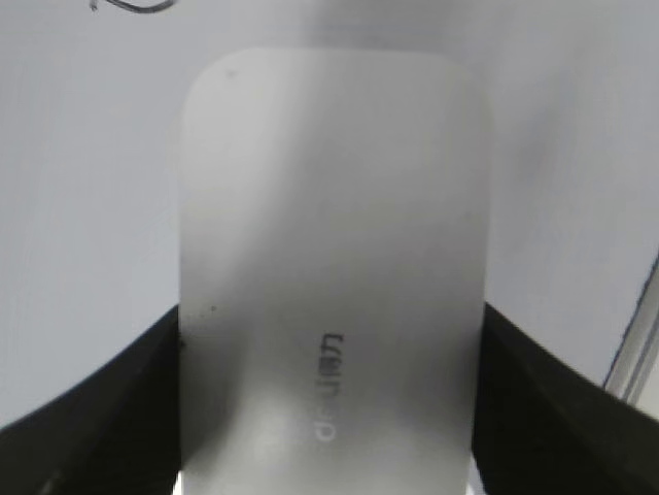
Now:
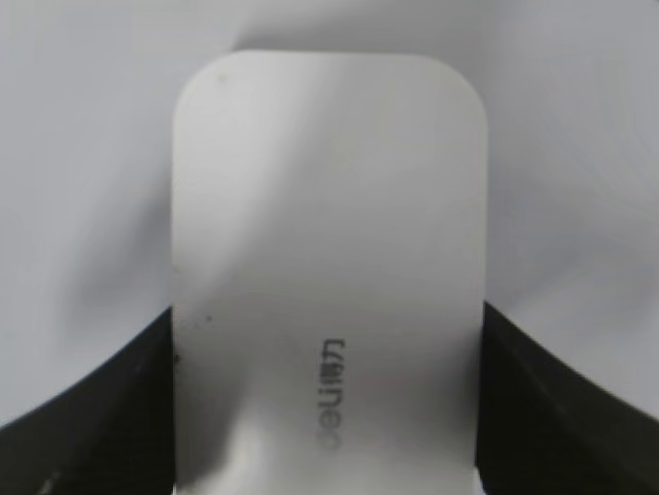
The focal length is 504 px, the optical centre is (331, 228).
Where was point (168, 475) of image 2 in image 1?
on the gripper
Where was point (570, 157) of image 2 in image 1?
out of view
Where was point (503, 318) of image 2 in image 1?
on the gripper
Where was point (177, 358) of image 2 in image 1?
on the gripper
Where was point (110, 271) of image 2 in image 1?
out of view
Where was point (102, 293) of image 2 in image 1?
out of view
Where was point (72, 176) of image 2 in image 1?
out of view
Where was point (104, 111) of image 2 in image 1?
out of view
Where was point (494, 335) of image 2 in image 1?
on the gripper
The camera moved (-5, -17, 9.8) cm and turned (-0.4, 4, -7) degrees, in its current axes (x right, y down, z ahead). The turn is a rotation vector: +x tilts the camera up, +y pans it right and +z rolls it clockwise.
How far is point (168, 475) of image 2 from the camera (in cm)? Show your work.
In image 1: it moves with the camera, so can't triangulate
Depth by eye ≈ 9.7 cm
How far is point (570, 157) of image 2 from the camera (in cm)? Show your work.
In image 1: out of view, so can't triangulate
Depth by eye ≈ 13.2 cm
